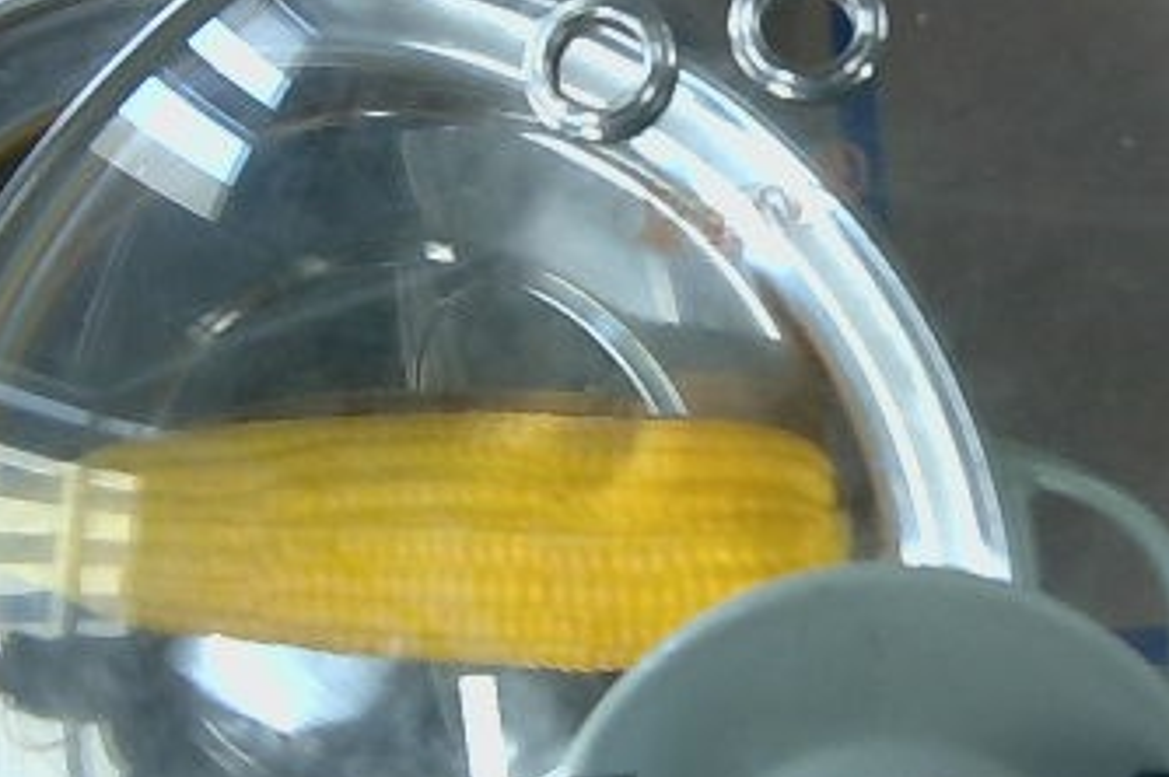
[request] Estimate the physical length of the corn from the picture. Answer in mm. Answer in a sentence.
[reply] My estimate is 124 millimetres.
[request] How much jaw opening does the corn require (mm)? Answer in a sentence.
[reply] My estimate is 39 millimetres.
[request] In this picture, how far from the camera is the corn (mm)? Tell me briefly.
[reply] About 259 millimetres.
